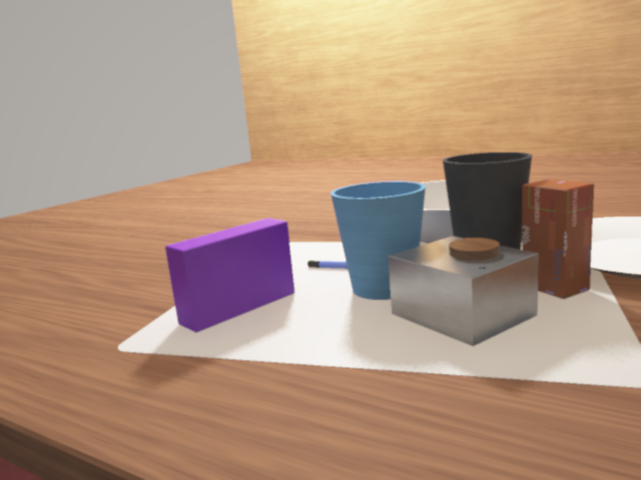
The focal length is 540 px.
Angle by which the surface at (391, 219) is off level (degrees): 82
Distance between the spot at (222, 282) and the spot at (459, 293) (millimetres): 170
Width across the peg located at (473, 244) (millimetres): 33
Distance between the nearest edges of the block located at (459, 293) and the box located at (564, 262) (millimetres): 35
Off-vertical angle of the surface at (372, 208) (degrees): 8
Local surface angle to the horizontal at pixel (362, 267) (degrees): 82
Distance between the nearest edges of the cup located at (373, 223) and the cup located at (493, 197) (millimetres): 22
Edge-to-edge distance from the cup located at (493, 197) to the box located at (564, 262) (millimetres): 9
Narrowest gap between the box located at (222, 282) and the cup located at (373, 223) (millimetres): 39
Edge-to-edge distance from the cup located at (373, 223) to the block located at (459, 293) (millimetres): 12
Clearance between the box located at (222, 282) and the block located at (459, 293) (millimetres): 94
